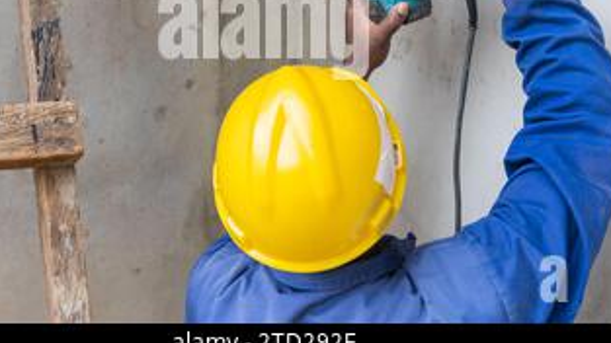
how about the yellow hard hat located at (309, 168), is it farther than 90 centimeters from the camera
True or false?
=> true
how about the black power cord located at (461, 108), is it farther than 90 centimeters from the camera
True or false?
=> true
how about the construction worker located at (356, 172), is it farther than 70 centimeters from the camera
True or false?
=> true
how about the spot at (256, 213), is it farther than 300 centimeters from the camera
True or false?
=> false
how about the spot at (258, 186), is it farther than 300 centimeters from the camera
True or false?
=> false
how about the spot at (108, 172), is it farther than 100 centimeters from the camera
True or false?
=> true
